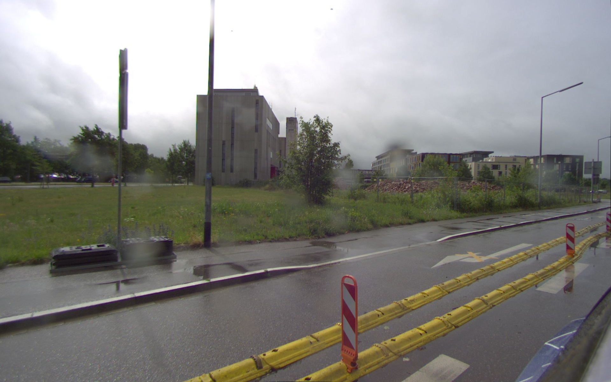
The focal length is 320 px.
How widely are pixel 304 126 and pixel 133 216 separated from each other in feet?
35.8

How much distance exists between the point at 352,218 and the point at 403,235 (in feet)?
6.07

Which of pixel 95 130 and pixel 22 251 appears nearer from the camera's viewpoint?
pixel 22 251

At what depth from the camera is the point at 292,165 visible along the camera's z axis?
19.0 m

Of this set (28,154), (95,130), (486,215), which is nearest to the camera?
(486,215)

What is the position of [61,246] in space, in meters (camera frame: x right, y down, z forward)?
(-4.49, 1.06, 5.91)

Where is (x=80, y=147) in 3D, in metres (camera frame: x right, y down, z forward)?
(-37.12, -6.52, 53.17)

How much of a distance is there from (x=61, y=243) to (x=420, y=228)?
10081mm

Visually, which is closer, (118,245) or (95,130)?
(118,245)

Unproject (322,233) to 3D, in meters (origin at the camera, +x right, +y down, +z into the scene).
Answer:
(0.61, 1.30, 9.32)

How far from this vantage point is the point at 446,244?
8396mm

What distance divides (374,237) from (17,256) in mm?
7903

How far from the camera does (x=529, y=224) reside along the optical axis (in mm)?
14068

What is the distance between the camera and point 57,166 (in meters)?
79.5

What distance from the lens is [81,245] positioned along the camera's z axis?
247 inches

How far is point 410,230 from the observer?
1064 centimetres

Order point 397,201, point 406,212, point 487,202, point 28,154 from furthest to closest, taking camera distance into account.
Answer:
point 28,154 → point 397,201 → point 487,202 → point 406,212

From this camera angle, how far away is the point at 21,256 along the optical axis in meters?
5.28

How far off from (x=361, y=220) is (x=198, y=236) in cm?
576

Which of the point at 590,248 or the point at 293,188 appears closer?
the point at 590,248

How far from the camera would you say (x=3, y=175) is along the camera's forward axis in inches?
3066

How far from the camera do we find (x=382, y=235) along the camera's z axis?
9618 mm

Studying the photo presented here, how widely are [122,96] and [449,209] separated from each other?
49.8 ft
